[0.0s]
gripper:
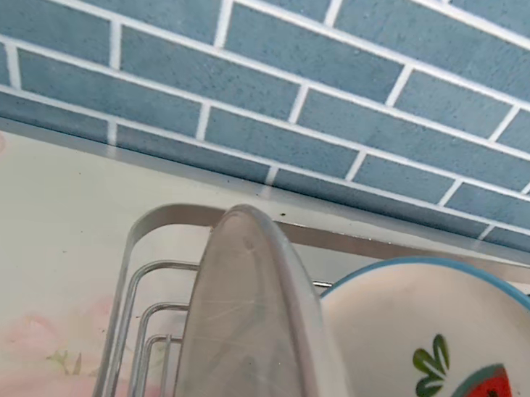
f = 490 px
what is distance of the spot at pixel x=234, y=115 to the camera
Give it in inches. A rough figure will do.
Roughly 15in.

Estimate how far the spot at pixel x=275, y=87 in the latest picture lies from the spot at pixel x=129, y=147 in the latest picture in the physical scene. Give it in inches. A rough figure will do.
Roughly 5in.

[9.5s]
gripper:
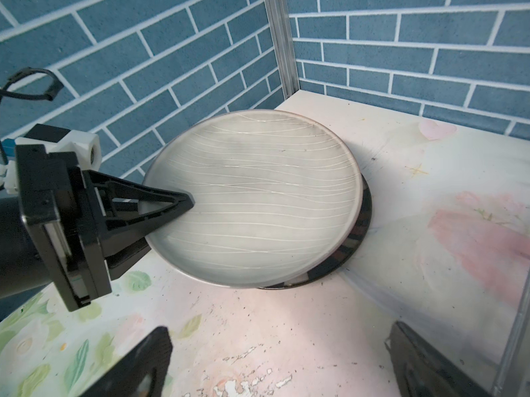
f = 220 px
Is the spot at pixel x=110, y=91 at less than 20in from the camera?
Yes.

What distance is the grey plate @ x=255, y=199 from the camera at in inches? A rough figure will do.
Roughly 9in.

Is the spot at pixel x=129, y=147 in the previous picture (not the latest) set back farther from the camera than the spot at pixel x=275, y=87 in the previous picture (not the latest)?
Yes.

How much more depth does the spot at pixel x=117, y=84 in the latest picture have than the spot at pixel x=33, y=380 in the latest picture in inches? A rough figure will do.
Roughly 4in.

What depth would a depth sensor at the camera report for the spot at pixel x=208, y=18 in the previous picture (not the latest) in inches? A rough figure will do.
Roughly 13in.

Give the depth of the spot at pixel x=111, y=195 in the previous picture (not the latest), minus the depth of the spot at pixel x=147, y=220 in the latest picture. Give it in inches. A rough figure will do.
8in.

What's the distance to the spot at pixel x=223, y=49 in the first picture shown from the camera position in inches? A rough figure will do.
Roughly 14in.

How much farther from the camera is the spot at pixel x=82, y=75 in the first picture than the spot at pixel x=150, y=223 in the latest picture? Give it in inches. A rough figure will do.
8in.

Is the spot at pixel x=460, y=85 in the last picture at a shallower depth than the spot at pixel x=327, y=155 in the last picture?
No.

